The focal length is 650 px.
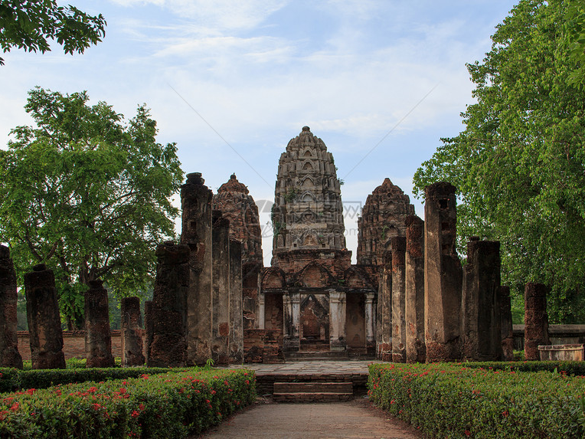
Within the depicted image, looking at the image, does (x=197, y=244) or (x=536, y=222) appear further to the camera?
(x=536, y=222)

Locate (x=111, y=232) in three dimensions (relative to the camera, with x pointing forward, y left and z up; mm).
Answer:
(28966, 8049, -579)

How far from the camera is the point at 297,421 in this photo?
32.8ft

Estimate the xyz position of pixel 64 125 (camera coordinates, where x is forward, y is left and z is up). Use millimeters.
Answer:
(29786, 10400, 4301)

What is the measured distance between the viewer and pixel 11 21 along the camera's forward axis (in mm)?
8767

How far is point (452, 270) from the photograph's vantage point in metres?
12.9

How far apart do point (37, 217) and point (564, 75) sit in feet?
70.3

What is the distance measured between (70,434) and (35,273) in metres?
9.80

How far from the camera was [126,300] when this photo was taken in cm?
2053

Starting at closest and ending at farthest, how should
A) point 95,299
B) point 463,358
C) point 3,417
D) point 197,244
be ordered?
point 3,417 < point 463,358 < point 197,244 < point 95,299

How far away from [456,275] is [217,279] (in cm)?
766

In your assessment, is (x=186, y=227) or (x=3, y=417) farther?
(x=186, y=227)

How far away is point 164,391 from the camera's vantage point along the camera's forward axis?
7169 millimetres

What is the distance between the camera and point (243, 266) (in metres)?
28.7

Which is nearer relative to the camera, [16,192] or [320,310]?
[16,192]

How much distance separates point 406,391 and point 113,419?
5127 mm

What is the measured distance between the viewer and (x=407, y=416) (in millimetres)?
9356

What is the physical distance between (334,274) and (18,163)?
16.8 metres

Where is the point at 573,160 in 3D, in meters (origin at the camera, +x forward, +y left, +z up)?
(17.90, -7.83, 1.64)

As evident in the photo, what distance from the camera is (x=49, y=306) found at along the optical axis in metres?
13.9

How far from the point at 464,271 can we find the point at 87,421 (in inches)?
355

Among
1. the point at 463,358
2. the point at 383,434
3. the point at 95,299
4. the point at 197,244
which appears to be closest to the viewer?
the point at 383,434

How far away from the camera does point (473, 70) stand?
25230 millimetres
